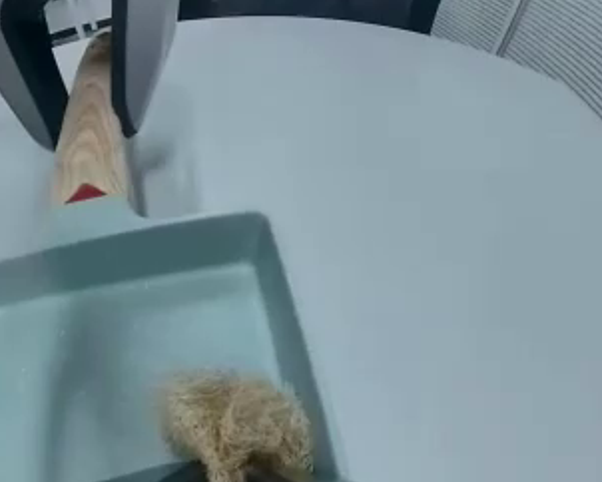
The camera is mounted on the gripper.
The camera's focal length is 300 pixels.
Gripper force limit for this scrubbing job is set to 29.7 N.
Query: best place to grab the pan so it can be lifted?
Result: by its wooden handle
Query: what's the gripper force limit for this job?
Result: The gripper force limit is 29.7 N.
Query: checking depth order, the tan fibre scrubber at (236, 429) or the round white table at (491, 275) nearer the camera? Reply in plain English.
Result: Looks like the tan fibre scrubber.
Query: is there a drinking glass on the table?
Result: no, none in view
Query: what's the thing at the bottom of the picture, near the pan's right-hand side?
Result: It's a tan, fibrous bundle that looks like a scrubber.
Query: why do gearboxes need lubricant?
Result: It reduces friction and wear between the gear teeth and helps carry heat away.
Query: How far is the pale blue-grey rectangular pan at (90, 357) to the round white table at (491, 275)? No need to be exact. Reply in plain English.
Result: Roughly 216 millimeters.
